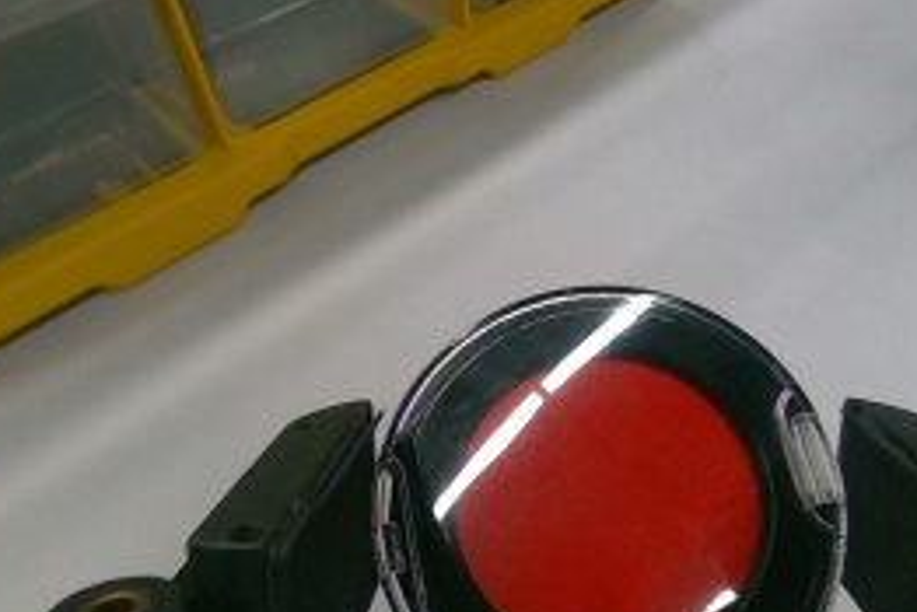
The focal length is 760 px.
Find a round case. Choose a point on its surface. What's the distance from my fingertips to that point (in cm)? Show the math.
Where the fingertips would meet: at (595, 452), depth ≈ 11.2 cm
Round case: at (610, 515), depth ≈ 8.3 cm
Forward = object depth - fingertip depth = 8.3 - 11.2 = -2.9 cm
Right of the fingertips ≈ -0.1 cm
Down from the fingertips ≈ 0.5 cm
Total distance = √(forward² + right² + down²) = √((-2.9)² + (-0.1)² + 0.5²) = 2.9 cm
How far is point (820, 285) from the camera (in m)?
0.276
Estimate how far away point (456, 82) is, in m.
0.336
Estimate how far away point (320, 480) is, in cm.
7.8
